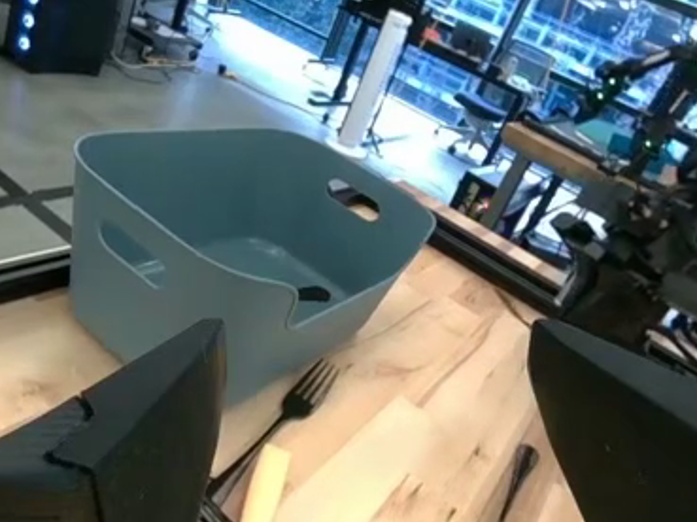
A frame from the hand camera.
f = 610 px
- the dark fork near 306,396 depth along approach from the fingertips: 27 cm.
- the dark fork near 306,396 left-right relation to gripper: Left.
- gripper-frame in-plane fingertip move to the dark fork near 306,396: 2 cm to the left and 20 cm down.
